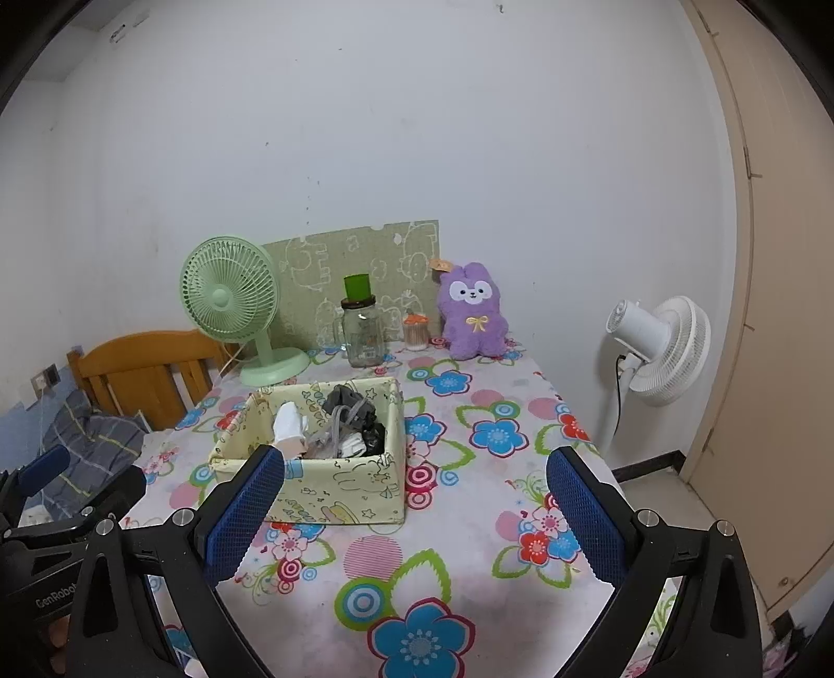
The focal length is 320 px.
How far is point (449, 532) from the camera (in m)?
0.287
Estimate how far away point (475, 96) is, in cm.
55.2
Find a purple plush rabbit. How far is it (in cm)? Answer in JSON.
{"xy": [476, 328], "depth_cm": 63.0}
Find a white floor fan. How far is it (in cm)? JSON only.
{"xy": [667, 342], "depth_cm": 58.1}
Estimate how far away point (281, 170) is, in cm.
61.4
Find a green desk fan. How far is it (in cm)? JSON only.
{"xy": [227, 281], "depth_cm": 49.7}
